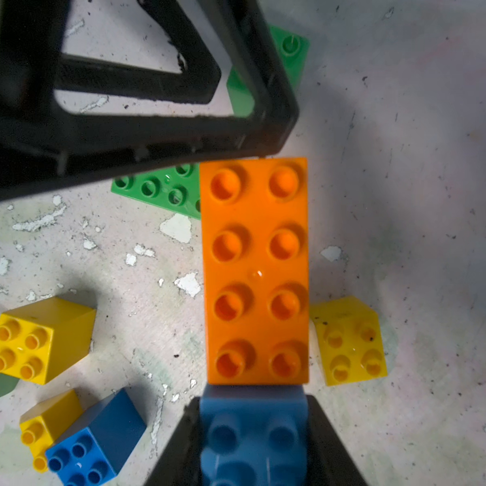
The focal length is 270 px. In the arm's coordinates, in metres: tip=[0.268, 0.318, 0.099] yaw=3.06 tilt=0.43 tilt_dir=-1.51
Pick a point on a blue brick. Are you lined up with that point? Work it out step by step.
Blue brick: at (254, 438)
Where the gripper would land: (248, 408)
Offset right in the image ≈ 0.003 m
Offset up in the image ≈ 0.002 m
Image right, in the arm's axes = (cos(yaw), sin(yaw)) = (cos(3.06), sin(3.06)) = (-0.997, 0.082)
Image up, in the arm's axes = (-sin(yaw), cos(yaw)) = (-0.082, -0.997)
Move = offset right × image right + offset up × image up = 0.003 × (-0.997, 0.082) + 0.002 × (-0.082, -0.997) = (-0.003, -0.002) m
New position = tip + move = (0.268, 0.318) + (-0.003, -0.002) = (0.265, 0.316) m
Length of the move = √((-0.003)² + (-0.002)²) = 0.004 m
Lined up (within 0.02 m)? 0.004 < 0.02, so yes
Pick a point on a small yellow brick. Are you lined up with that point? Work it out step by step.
Small yellow brick: at (350, 340)
Where the gripper would land: (248, 408)
Offset right in the image ≈ 0.049 m
Offset up in the image ≈ 0.007 m
Image right, in the arm's axes = (cos(yaw), sin(yaw)) = (cos(3.06), sin(3.06)) = (-0.997, 0.082)
Image up, in the arm's axes = (-sin(yaw), cos(yaw)) = (-0.082, -0.997)
Move = offset right × image right + offset up × image up = 0.049 × (-0.997, 0.082) + 0.007 × (-0.082, -0.997) = (-0.049, -0.003) m
New position = tip + move = (0.268, 0.318) + (-0.049, -0.003) = (0.219, 0.315) m
Length of the move = √((-0.049)² + (-0.003)²) = 0.049 m
Lined up (within 0.02 m)? 0.049 ≥ 0.02, so no
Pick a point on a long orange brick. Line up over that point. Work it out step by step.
Long orange brick: at (256, 273)
Where the gripper would land: (248, 408)
Offset right in the image ≈ 0.002 m
Offset up in the image ≈ 0.045 m
Image right, in the arm's axes = (cos(yaw), sin(yaw)) = (cos(3.06), sin(3.06)) = (-0.997, 0.082)
Image up, in the arm's axes = (-sin(yaw), cos(yaw)) = (-0.082, -0.997)
Move = offset right × image right + offset up × image up = 0.002 × (-0.997, 0.082) + 0.045 × (-0.082, -0.997) = (-0.006, -0.045) m
New position = tip + move = (0.268, 0.318) + (-0.006, -0.045) = (0.262, 0.273) m
Length of the move = √((-0.006)² + (-0.045)²) = 0.045 m
Lined up before moving (within 0.02 m)? 0.045 ≥ 0.02, so no
